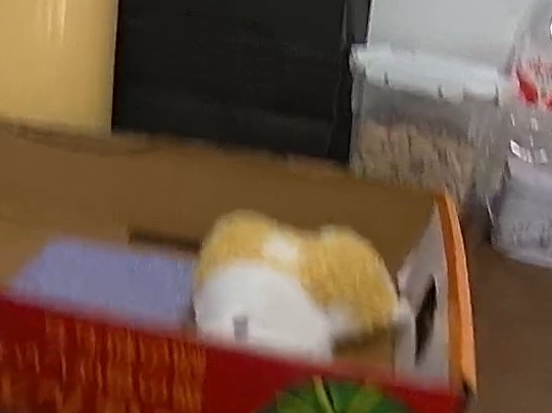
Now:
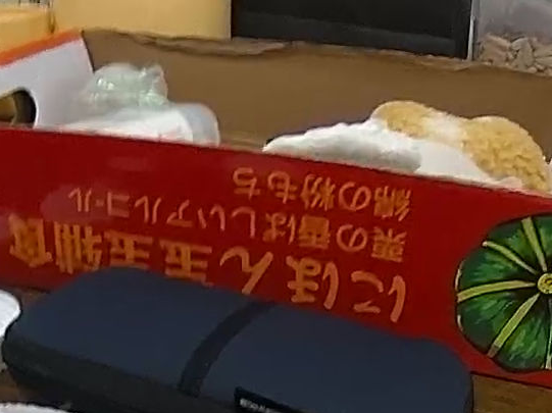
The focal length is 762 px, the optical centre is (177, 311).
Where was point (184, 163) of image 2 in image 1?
[1, 314]
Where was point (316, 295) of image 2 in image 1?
out of view
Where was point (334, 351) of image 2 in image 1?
out of view
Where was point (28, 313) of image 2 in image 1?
out of view
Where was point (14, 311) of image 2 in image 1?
out of view
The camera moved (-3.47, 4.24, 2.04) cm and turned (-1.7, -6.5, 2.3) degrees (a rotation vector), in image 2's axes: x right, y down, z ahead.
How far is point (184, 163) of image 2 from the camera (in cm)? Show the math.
Match in image 1: (1, 314)
Lens distortion: small
Without the rotation = (1, 314) rotated by (1.7, 6.5, -2.3) degrees = (90, 297)
Shift in y = 297 − 163 = 134 px
Pixels from centre = 297 − 311 = -14 px
Depth = (focal length × move down − pixels from centre × move ahead) / shift = (762 × 4.24 − (-14) × 2.04) / 134 = (3230.88 − (-28.56)) / 134 = 3259.44 / 134 = 24.3 cm
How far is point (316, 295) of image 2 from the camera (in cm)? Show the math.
Match in image 1: out of view, so can't triangulate
Depth ≈ 25.9 cm
